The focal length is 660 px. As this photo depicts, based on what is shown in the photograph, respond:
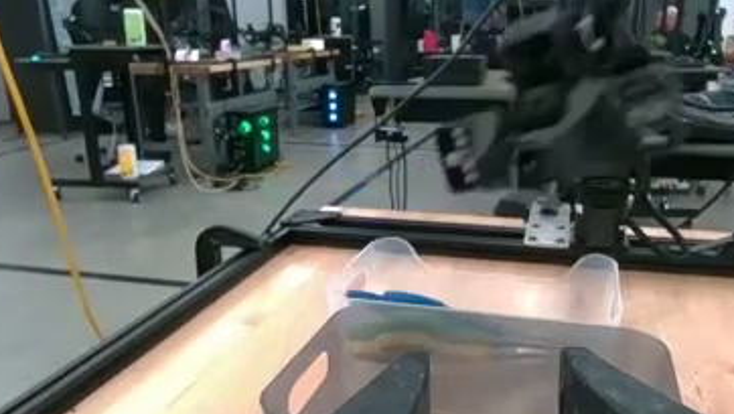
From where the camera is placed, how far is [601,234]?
27.59 inches

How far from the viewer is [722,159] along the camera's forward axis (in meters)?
1.038

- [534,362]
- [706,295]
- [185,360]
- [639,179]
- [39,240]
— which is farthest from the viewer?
[39,240]

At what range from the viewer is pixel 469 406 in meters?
0.407

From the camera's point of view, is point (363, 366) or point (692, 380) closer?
point (363, 366)

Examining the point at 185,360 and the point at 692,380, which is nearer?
the point at 692,380

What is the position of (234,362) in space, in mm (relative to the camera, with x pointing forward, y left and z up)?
(513, 102, -121)

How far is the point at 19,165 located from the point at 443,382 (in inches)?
225.06

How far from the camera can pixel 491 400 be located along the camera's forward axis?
15.78 inches

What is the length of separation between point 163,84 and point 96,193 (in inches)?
34.40

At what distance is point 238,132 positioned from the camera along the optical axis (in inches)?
185.47

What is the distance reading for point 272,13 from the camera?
5.358 meters

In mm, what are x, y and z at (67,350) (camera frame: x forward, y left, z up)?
(2431, 1069, -519)

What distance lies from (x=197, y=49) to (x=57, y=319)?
2329 mm

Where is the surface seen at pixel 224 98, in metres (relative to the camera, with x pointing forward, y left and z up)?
(4.829, 0.993, 0.756)

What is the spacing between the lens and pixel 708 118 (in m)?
1.105

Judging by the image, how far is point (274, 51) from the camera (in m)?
4.808

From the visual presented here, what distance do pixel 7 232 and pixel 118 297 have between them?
1.270 metres

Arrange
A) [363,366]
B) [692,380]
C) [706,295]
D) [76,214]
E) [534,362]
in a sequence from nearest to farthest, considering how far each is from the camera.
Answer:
1. [534,362]
2. [363,366]
3. [692,380]
4. [706,295]
5. [76,214]

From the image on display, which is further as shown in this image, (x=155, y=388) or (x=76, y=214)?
(x=76, y=214)

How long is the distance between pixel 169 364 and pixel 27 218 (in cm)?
395.8

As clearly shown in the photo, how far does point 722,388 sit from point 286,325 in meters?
0.355

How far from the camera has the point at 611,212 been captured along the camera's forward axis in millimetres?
693
